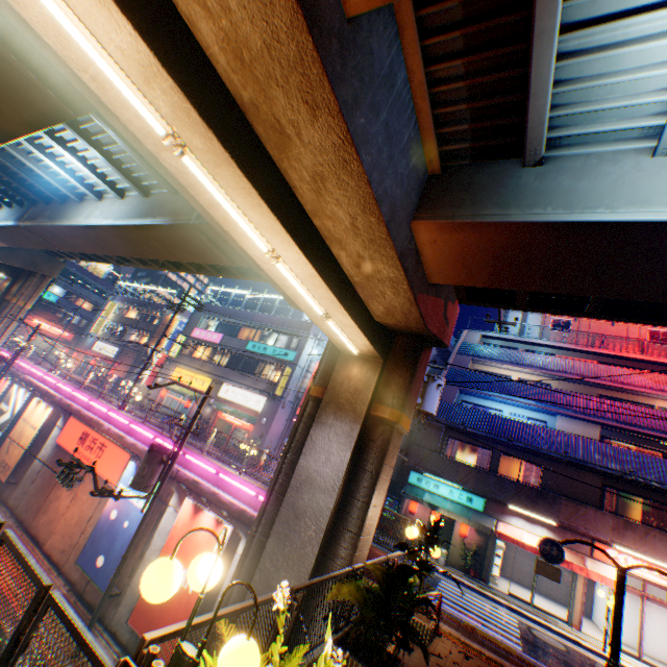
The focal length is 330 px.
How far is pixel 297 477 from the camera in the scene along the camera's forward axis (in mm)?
9734

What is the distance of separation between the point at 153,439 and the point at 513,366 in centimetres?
2362

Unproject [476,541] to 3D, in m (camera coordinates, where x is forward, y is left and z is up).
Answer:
(18.83, -8.09, -11.74)

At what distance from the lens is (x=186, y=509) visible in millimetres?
13172

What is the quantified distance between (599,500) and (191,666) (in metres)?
21.9

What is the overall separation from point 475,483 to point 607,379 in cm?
1173

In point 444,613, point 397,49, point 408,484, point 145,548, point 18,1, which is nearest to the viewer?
point 18,1

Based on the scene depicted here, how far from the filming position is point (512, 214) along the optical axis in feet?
18.6

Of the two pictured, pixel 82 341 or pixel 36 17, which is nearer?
pixel 36 17

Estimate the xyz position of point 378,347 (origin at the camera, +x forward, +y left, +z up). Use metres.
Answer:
(9.88, -1.34, -0.42)

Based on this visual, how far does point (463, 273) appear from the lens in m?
7.36

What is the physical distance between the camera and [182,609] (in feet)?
37.6

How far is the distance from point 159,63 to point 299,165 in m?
2.02

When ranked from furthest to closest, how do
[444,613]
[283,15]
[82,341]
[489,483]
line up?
1. [82,341]
2. [489,483]
3. [444,613]
4. [283,15]

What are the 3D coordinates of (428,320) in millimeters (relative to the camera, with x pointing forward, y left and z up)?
(8664, -2477, 338)

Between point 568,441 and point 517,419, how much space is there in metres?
2.68

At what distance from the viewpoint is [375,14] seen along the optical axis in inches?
169

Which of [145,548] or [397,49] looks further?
[145,548]

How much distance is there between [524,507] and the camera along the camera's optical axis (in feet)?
56.6

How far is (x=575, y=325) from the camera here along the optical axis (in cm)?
2666

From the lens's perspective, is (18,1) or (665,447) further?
(665,447)

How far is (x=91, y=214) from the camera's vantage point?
13.8 metres

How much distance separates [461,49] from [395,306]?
479 cm
